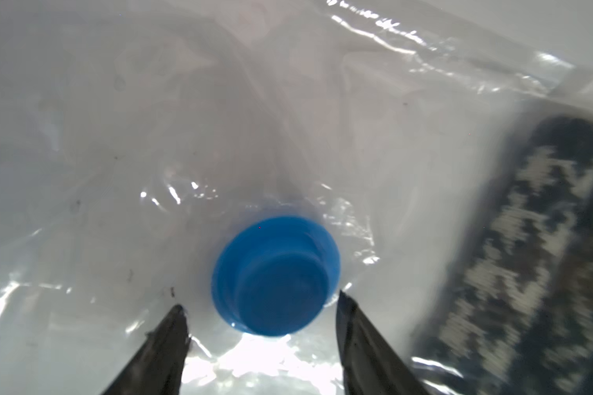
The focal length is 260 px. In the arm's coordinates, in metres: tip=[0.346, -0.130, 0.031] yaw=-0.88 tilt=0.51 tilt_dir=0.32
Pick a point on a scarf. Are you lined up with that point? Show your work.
Scarf: pixel (539, 261)
Going straight down, the gripper lands at: (262, 314)
Error right in the picture ≈ 0.115 m
Error up in the picture ≈ 0.012 m
Picture right, in the arm's axes = (cos(yaw), sin(yaw)) = (cos(-0.88), sin(-0.88)) = (0.637, -0.771)
Picture up, in the arm's axes = (-sin(yaw), cos(yaw)) = (0.771, 0.637)
Move = error right × picture right + error up × picture up = 0.115 × (0.637, -0.771) + 0.012 × (0.771, 0.637) = (0.083, -0.081) m
Target = tip + move = (0.346, -0.130) + (0.083, -0.081) = (0.429, -0.211) m
Length of the move = √(0.083² + (-0.081)²) = 0.116 m
Lined up (within 0.02 m)? 0.116 ≥ 0.02, so no
